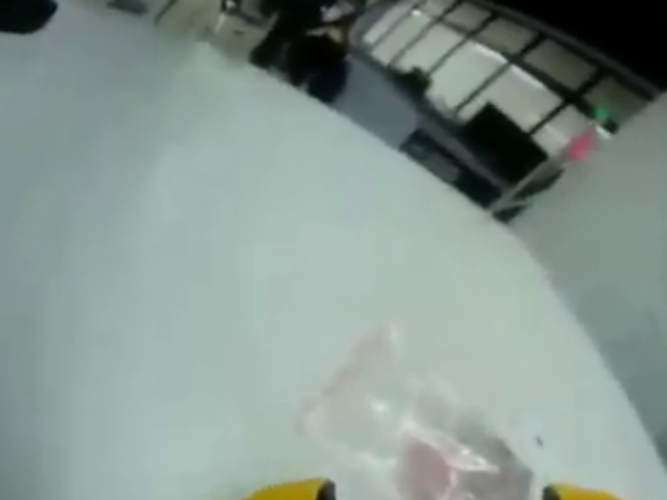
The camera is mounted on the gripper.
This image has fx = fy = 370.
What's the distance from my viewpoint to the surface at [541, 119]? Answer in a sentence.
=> The surface at [541, 119] has a depth from the camera of 3.03m.
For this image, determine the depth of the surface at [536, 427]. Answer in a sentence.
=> The camera depth at the surface at [536, 427] is 0.24m.
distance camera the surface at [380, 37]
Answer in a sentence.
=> The surface at [380, 37] is at a depth of 5.16m.
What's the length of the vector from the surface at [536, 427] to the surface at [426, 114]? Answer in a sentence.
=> The vector from the surface at [536, 427] to the surface at [426, 114] has a length of 2.00m.
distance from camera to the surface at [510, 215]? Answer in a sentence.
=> Looking through the camera, the surface at [510, 215] is about 2.50m away.
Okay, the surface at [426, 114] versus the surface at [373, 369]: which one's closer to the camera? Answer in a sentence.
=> Of the surface at [426, 114] and the surface at [373, 369], nearest the camera position is the surface at [373, 369].
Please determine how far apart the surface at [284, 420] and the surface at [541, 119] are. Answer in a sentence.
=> The Euclidean distance from the surface at [284, 420] to the surface at [541, 119] measures 3.76m.
